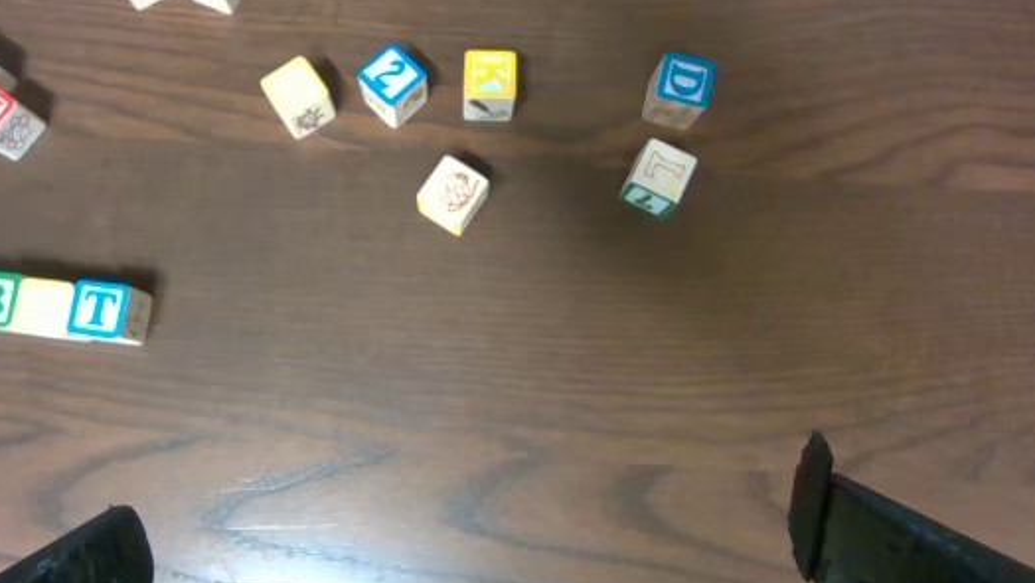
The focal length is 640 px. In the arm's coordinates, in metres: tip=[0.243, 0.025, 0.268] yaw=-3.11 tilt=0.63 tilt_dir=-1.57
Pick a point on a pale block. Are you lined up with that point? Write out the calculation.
Pale block: pixel (453, 194)
Where the gripper would land if lowered vertically: (449, 471)
Gap right in the image ~ 0.002 m
Gap up in the image ~ 0.152 m
Image right, in the arm's axes = (cos(yaw), sin(yaw)) = (cos(-3.11), sin(-3.11)) = (-1.000, -0.032)
Image up, in the arm's axes = (-sin(yaw), cos(yaw)) = (0.032, -1.000)
Move = gap right * image right + gap up * image up = 0.002 * (-1.000, -0.032) + 0.152 * (0.032, -1.000) = (0.003, -0.152) m
New position = tip + move = (0.243, 0.025) + (0.003, -0.152) = (0.246, -0.127) m
Length of the move = sqrt(0.003**2 + (-0.152)**2) = 0.152 m
Lined up (within 0.02 m)? 0.152 >= 0.02, so no
